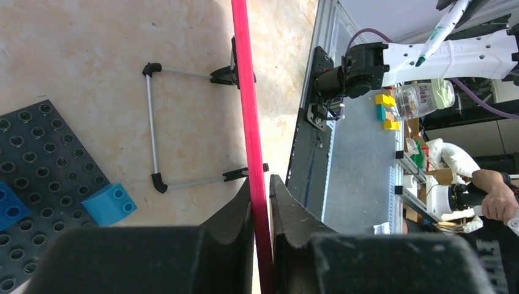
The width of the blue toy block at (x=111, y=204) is 4 cm.
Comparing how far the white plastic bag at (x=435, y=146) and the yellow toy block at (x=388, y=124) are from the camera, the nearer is the yellow toy block.
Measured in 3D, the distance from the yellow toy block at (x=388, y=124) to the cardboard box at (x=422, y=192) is 36 cm.
